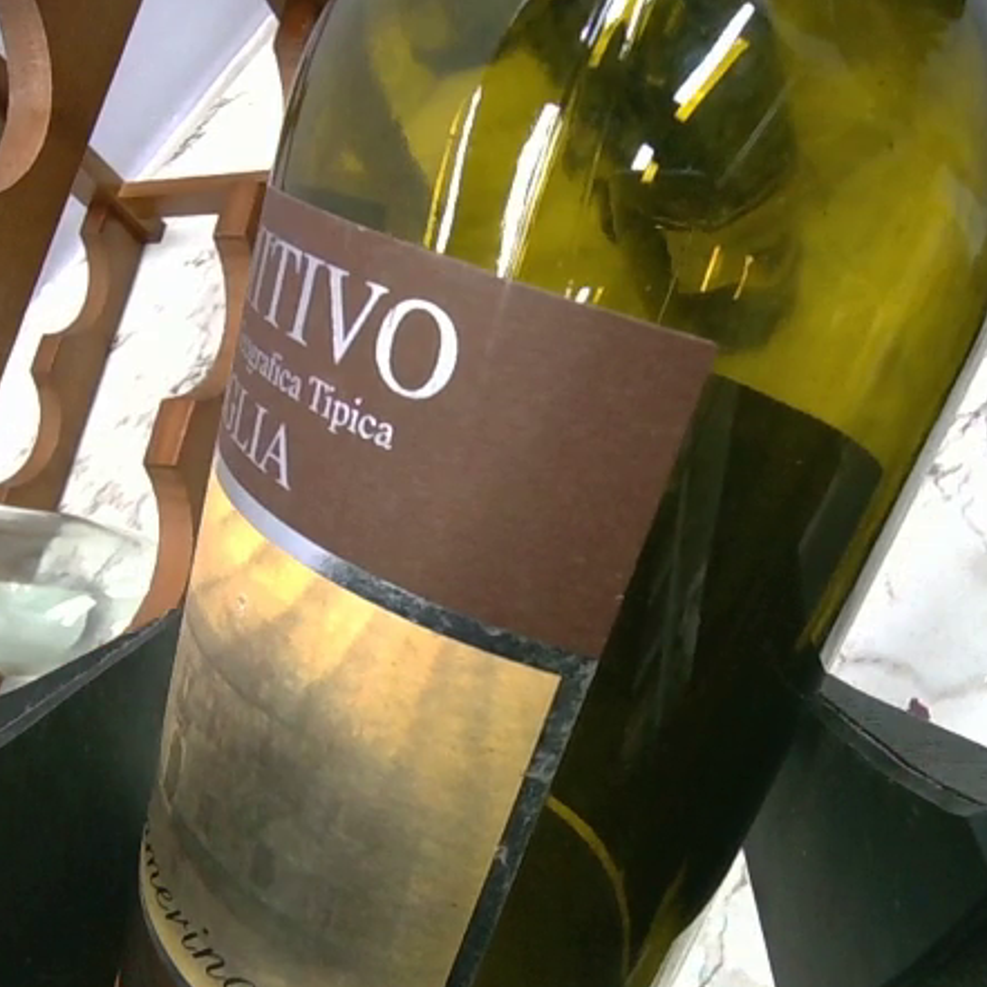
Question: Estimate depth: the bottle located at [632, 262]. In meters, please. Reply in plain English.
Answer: The camera's distance to the bottle located at [632, 262] comes out to 0.075 metres.

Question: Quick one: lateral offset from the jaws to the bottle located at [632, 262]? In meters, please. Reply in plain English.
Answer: Taken left-right from the claw, the bottle located at [632, 262] is located 0.019 metres to the right.

